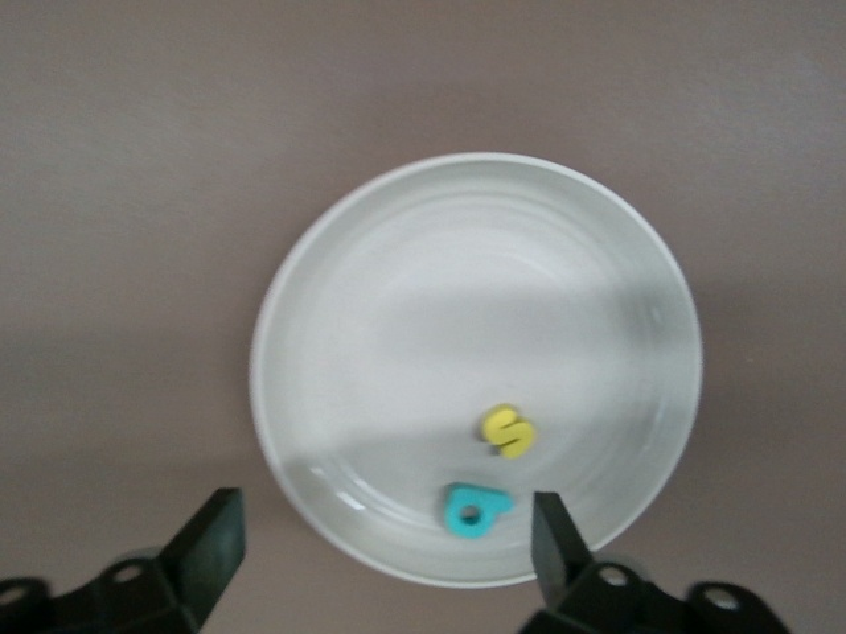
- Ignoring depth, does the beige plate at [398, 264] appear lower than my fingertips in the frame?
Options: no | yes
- no
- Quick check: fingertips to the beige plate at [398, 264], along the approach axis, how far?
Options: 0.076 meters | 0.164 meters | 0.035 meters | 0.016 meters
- 0.076 meters
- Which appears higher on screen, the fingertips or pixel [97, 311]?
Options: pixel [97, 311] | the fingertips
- pixel [97, 311]
